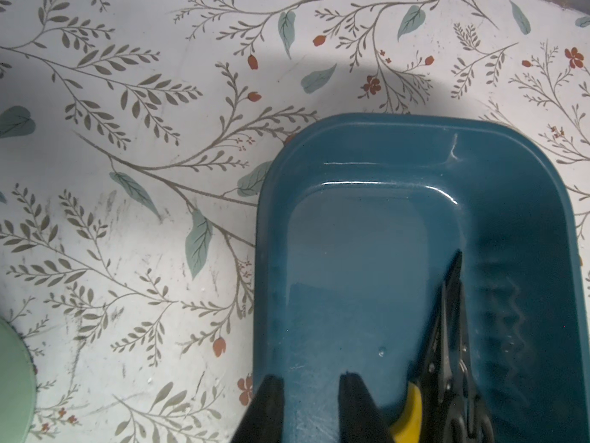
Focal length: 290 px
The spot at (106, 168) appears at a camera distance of 7.3in.
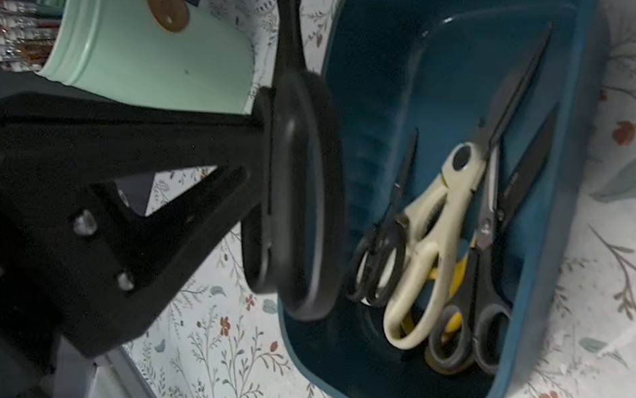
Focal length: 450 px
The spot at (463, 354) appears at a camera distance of 8.8in.
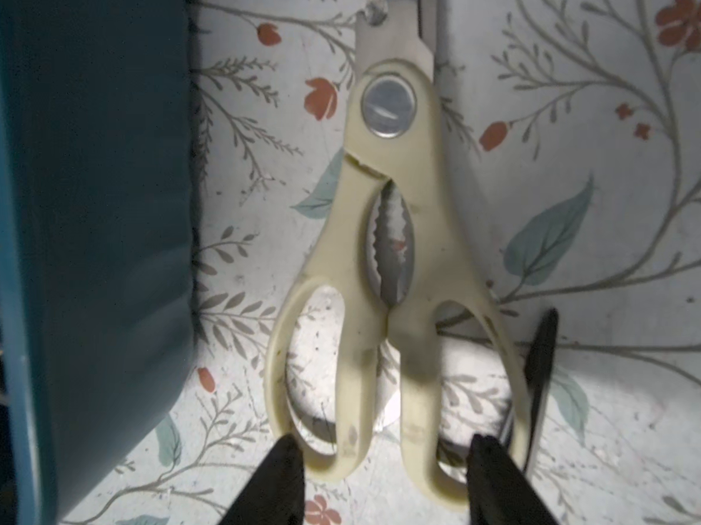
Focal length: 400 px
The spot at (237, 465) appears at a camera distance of 6.3in.
